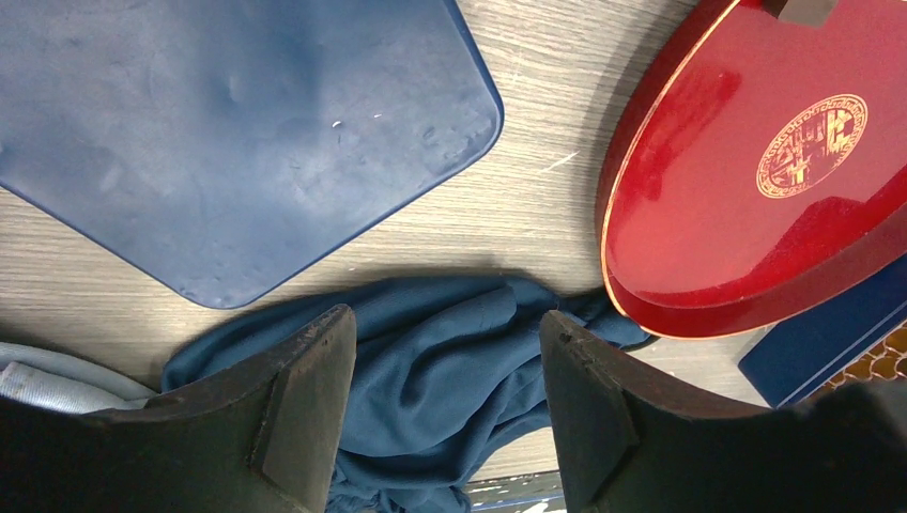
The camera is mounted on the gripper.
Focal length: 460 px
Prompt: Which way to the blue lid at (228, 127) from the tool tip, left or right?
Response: left

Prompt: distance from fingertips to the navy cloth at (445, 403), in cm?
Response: 15.2

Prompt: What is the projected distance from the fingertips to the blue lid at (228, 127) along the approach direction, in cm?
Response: 7.8

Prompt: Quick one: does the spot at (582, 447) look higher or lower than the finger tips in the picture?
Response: lower

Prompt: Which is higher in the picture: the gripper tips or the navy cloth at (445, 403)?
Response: the gripper tips

